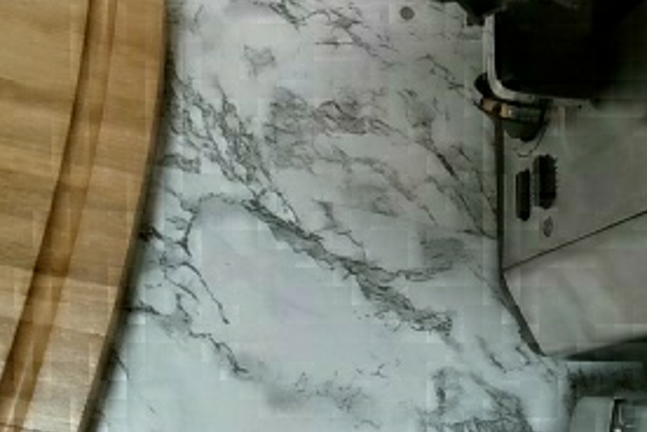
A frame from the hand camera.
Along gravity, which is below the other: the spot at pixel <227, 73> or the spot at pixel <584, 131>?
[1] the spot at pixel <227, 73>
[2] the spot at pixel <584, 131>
1
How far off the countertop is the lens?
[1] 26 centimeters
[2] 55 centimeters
1
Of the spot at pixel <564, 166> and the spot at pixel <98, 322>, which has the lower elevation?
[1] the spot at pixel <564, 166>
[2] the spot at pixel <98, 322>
2
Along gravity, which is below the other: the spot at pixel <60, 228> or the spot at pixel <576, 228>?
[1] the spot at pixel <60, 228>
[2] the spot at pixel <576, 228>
1
